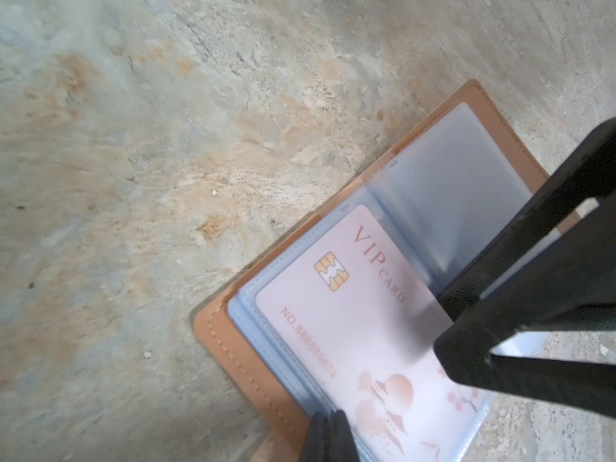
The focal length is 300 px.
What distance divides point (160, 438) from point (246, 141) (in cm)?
9.0

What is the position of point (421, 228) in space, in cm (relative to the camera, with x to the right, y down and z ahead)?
(4.8, -0.1, 12.4)

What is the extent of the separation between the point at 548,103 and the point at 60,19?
25.0 cm

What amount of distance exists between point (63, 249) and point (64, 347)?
0.025 metres

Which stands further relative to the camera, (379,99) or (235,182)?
(379,99)

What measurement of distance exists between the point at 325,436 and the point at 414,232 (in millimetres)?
78

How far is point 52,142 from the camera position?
9.4 centimetres

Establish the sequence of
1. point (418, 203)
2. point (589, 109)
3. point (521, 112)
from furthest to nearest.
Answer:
point (589, 109)
point (521, 112)
point (418, 203)

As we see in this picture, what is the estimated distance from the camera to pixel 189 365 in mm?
87

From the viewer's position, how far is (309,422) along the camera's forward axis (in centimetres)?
8.9

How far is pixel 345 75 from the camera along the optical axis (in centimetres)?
13.7

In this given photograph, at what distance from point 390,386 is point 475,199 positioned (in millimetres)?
92

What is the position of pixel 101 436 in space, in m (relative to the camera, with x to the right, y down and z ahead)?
(-0.052, 0.049, 0.077)

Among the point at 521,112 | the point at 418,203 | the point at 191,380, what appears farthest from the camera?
the point at 521,112

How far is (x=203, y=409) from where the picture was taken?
0.277 feet

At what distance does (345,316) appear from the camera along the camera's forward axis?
9.8cm

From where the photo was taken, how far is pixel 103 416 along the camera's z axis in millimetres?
79

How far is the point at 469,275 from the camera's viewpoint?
0.348 feet

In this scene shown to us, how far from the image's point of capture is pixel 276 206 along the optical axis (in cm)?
10.8

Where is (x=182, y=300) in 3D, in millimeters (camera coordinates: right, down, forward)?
(-37, 20, 91)

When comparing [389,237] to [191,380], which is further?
[389,237]

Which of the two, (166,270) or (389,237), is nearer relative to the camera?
(166,270)

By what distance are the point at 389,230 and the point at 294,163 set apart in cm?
4.5
